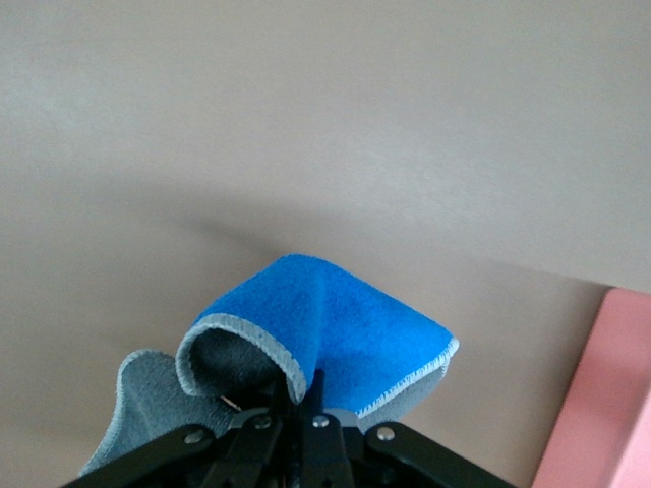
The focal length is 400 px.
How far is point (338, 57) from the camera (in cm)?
38.4
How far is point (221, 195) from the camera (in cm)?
40.5
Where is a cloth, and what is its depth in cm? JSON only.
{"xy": [301, 317], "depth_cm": 15.6}
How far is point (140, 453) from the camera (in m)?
0.102
